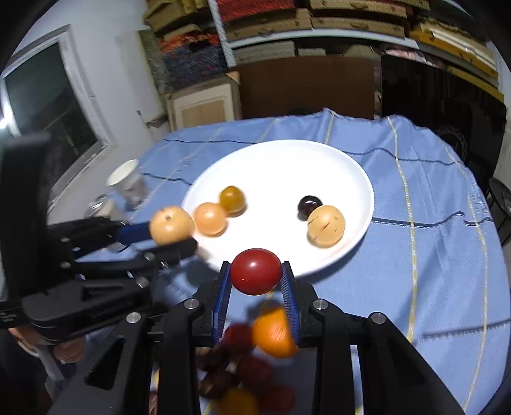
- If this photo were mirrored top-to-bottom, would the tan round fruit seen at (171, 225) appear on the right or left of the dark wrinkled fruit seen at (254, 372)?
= left
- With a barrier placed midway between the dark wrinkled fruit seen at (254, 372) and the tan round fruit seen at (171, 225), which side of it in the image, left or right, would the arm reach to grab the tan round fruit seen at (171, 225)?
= left
